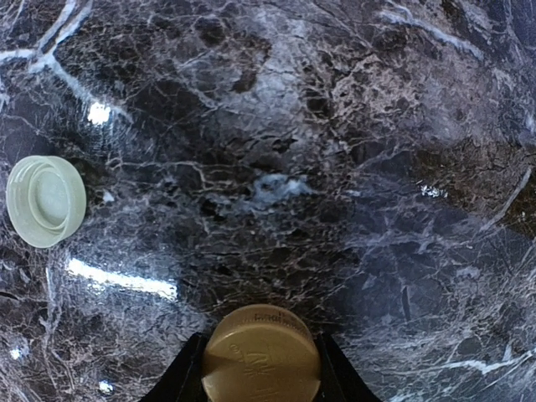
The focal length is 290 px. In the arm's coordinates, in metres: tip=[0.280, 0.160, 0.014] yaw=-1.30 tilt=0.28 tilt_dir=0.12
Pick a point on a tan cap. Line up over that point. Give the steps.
Tan cap: at (261, 358)
Going straight down, the gripper lands at: (261, 347)
Error right in the picture ≈ 0.000 m
Error up in the picture ≈ 0.009 m, ignoring height (the point only appears below the landing spot because of the viewpoint)
Picture right, in the arm's axes = (cos(yaw), sin(yaw)) = (cos(-1.30), sin(-1.30)) = (0.267, -0.964)
Picture up, in the arm's axes = (-sin(yaw), cos(yaw)) = (0.964, 0.267)
Move = error right · picture right + error up · picture up = 0.000 · (0.267, -0.964) + 0.009 · (0.964, 0.267) = (0.009, 0.002) m
Goal = tip + move = (0.280, 0.160) + (0.009, 0.002) = (0.289, 0.162) m
Distance to move = √(0.009² + 0.002²) = 0.009 m
Lined up before the move (within 0.02 m)? 0.009 < 0.02, so yes
